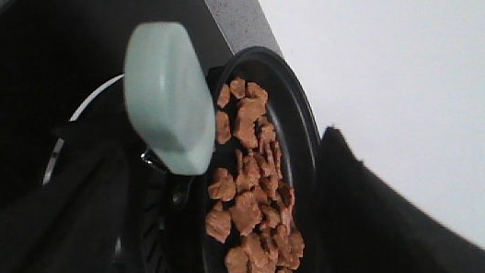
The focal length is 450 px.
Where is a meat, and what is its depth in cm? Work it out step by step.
Pixel: (224, 127)
Endpoints: (223, 112), (223, 143)
Apparent span = 143 - 112 = 31 px
Real span ≈ 1.7 cm
Depth = focal length × real span / apparent span = 450 × 1.7 / 31 = 24.7 cm
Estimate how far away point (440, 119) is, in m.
0.52
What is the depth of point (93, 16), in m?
0.26
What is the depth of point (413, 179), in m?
0.61
